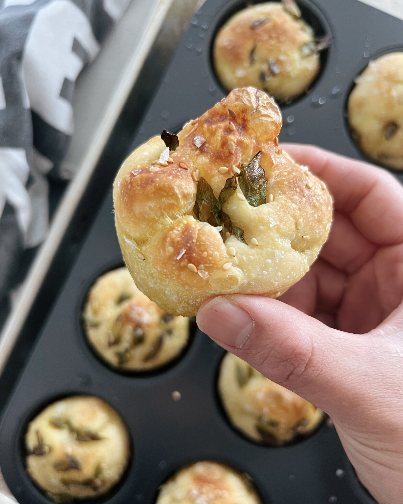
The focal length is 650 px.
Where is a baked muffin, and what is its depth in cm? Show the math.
Pixel: (220, 208)
Endpoints: (129, 268), (290, 159)
Apparent span = sqrt((290 - 129)^2 + (268 - 159)^2) = 194 px
True span: about 5.8 cm
Distance from the camera = focal length * true span / apparent span = 650 * 5.8 / 194 = 19.4 cm
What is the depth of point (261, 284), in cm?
19.4
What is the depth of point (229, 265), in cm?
18.7
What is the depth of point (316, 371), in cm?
20.0
